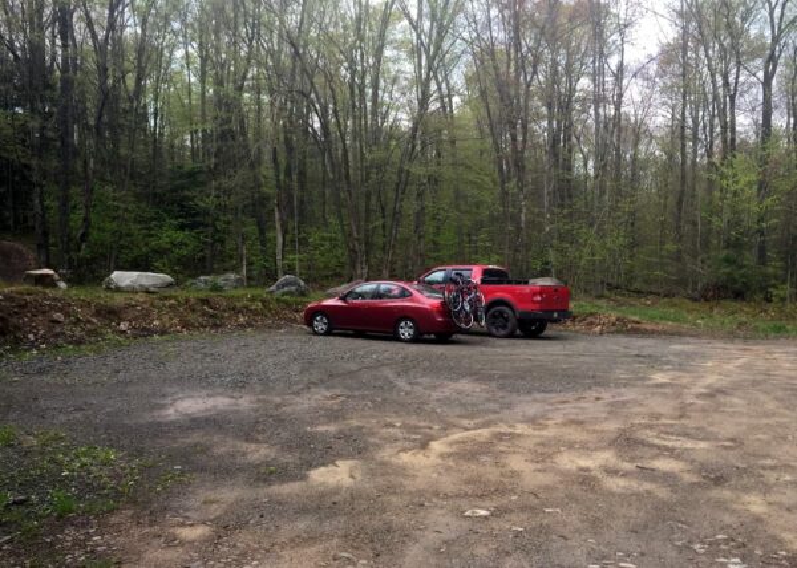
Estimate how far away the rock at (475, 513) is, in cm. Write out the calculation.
Endpoints: (463, 512), (491, 512)
Real size ≈ 19.9 cm
Apparent size = 491 - 463 = 28 px
Focal length ≈ 610 px
Depth = focal length · real size / apparent size = 610 · 19.9 / 28 = 433.5 cm
